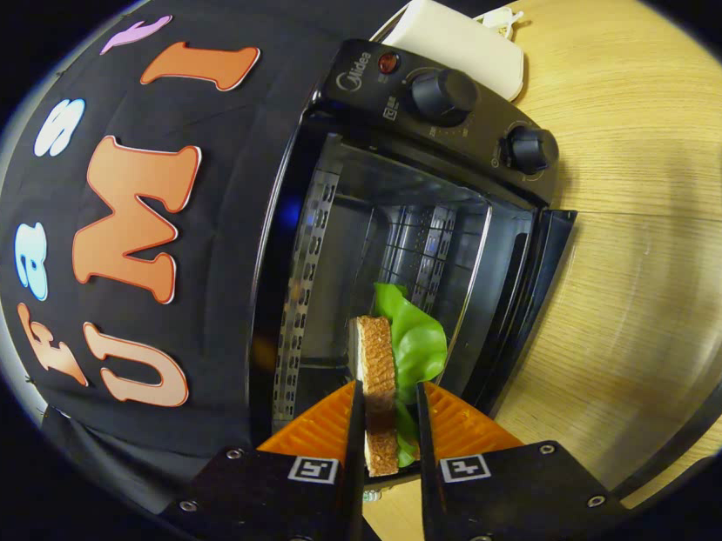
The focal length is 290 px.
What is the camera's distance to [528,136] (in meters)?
0.126

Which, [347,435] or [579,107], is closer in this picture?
[347,435]

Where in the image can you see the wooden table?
(630, 102)

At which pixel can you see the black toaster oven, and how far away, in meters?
[431, 118], 0.109 meters

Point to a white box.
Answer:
[465,44]

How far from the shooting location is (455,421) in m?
0.092

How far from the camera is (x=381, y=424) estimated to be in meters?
0.121

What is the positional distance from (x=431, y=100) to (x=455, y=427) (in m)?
0.154

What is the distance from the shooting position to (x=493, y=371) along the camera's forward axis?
0.601ft

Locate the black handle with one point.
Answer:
[718,397]

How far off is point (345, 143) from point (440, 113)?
1.79 inches

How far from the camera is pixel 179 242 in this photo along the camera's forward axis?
0.480 m

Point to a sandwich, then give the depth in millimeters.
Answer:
(378, 370), 133 millimeters

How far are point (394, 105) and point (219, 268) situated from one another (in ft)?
1.694

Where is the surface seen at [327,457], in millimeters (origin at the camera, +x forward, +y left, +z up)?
(72, 13, -69)

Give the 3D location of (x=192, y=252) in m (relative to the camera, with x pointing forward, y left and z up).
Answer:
(0.494, 0.336, 0.039)

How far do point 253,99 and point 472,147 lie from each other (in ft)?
1.740

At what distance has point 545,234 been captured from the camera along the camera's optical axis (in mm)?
159

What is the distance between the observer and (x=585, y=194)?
6.10 inches

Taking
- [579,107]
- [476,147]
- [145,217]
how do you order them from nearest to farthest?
[476,147]
[579,107]
[145,217]

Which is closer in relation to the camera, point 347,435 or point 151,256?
point 347,435

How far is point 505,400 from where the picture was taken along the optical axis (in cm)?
19.1
